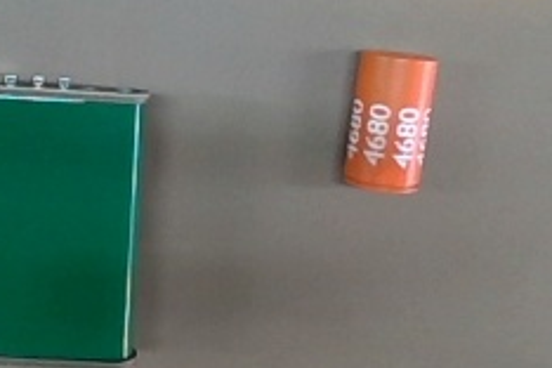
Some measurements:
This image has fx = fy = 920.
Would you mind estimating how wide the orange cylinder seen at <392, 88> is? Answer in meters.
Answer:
0.045 meters
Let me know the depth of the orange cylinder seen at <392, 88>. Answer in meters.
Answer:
0.532 meters
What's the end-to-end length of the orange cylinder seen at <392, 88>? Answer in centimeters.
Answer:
8.1 centimeters
